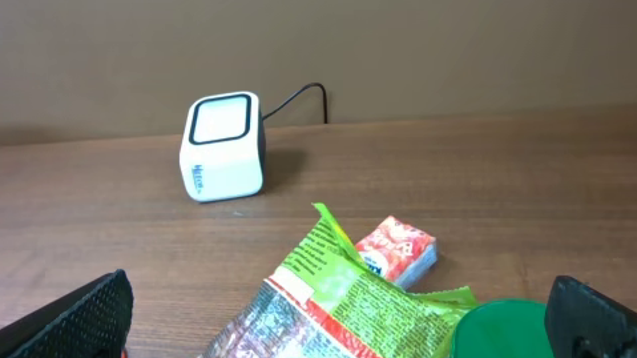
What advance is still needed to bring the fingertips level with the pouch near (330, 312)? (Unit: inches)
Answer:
The pouch near (330, 312) lies ahead of the gripper tips, along the gripper axis, by 4.8in.
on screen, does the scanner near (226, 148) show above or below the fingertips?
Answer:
The scanner near (226, 148) appears above the fingertips in the picture.
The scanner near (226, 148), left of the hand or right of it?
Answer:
Compared with the jaws, the scanner near (226, 148) is off to the left.
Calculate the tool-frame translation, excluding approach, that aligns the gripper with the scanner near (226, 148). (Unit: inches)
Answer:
The sideways and vertical offset from the gripper's axis to the scanner near (226, 148) is 5.0in left and 5.4in down.
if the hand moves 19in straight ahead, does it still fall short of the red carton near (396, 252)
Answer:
No
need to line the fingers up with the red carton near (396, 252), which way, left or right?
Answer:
To reach the red carton near (396, 252), the hand has to go right.
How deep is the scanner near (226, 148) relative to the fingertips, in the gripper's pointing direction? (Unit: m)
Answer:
The along-axis distance from the fingertips to the scanner near (226, 148) works out to 0.355m.
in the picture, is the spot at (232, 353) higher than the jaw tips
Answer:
No.
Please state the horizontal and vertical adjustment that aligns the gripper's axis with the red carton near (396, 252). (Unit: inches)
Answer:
The in-plane displacement from the gripper axis to the red carton near (396, 252) amounts to 1.7in right and 5.9in down.
